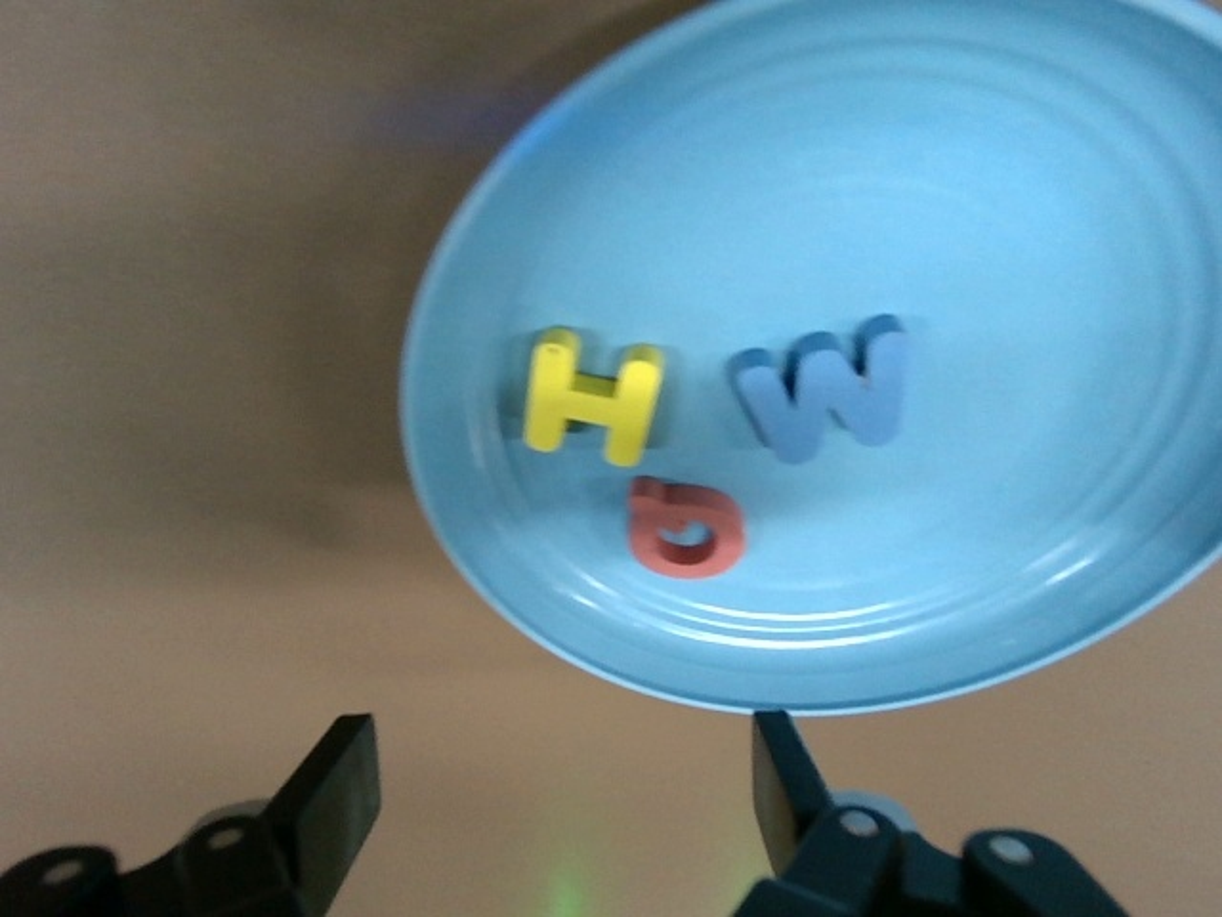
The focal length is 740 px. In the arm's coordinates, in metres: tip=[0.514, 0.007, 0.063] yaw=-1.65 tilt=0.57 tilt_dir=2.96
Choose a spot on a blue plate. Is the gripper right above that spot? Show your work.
Blue plate: at (990, 172)
Spot straight below the gripper: (586, 550)
Gap right in the image ≈ 0.080 m
Gap up in the image ≈ 0.104 m
Image right, in the arm's axes = (cos(yaw), sin(yaw)) = (cos(-1.65), sin(-1.65)) = (-0.079, -0.997)
Image up, in the arm's axes = (-sin(yaw), cos(yaw)) = (0.997, -0.079)
Move = gap right × image right + gap up × image up = 0.080 × (-0.079, -0.997) + 0.104 × (0.997, -0.079) = (0.097, -0.088) m
New position = tip + move = (0.514, 0.007) + (0.097, -0.088) = (0.611, -0.081) m
Length of the move = √(0.097² + (-0.088)²) = 0.131 m
Lined up (within 0.02 m)? 0.131 ≥ 0.02, so no
